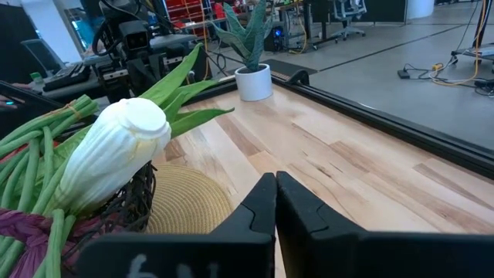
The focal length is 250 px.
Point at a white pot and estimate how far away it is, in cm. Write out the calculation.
Location: (255, 86)
Edges: (237, 85), (271, 80)
Apparent size = √((271 - 237)² + (85 - 80)²) = 34 px
True size ≈ 9.3 cm
Distance = focal length · true size / apparent size = 250 · 9.3 / 34 = 68.4 cm
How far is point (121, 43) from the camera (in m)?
0.543
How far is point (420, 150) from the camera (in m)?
0.372
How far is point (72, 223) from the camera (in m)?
0.191
